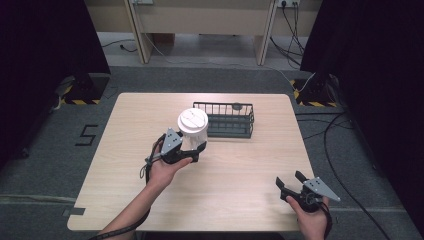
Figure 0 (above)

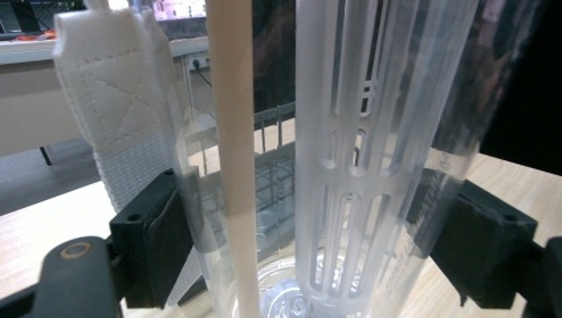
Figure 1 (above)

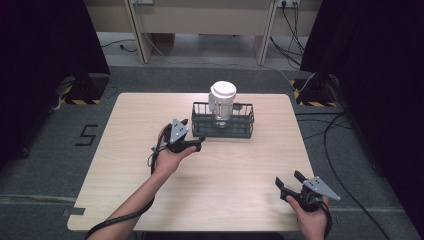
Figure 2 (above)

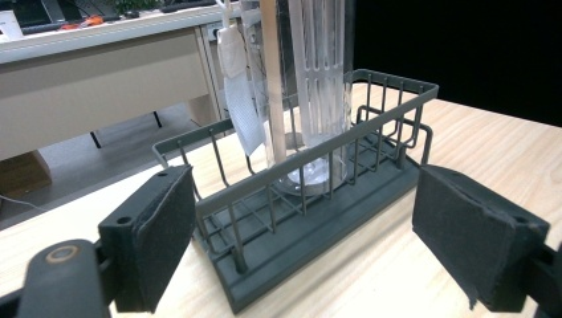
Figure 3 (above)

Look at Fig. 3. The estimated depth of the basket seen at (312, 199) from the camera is 0.264 meters.
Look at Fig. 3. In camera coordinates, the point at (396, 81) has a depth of 0.282 meters.
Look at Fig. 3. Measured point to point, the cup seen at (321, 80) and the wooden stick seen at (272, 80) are 0.033 meters apart.
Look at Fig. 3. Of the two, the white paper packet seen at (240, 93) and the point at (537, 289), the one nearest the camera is the point at (537, 289).
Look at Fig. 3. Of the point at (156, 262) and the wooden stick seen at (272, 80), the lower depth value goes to the point at (156, 262).
